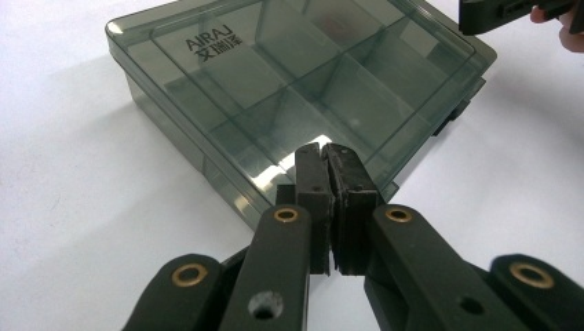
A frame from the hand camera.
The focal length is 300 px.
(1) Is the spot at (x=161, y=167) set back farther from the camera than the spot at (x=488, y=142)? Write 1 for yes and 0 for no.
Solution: 0
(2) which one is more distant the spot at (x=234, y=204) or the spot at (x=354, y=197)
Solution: the spot at (x=234, y=204)
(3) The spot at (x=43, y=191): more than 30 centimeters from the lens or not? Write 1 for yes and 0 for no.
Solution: 0
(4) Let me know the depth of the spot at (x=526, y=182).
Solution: 22.0 centimeters
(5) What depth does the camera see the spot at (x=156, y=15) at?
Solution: 14.5 centimeters
